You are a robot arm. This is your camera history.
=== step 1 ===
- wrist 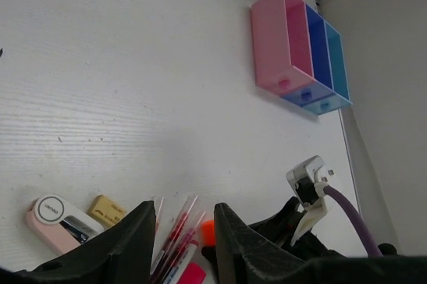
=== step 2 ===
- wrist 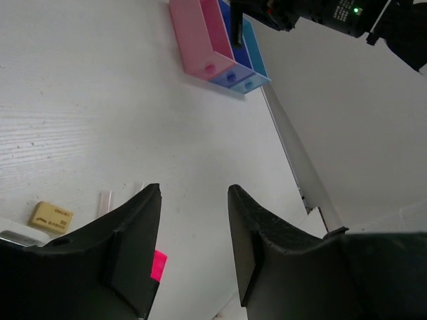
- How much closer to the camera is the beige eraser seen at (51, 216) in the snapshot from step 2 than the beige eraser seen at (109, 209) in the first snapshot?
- 1.8 inches
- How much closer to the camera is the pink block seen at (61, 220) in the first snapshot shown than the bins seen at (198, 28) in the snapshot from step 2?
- 9.3 inches
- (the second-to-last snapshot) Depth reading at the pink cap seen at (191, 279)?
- approx. 13.8 inches
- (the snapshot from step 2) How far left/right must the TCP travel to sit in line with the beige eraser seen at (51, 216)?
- left by 5.4 inches
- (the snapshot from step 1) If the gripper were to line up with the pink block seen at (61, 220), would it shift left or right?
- left
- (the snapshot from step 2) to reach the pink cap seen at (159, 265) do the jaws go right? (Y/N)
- N
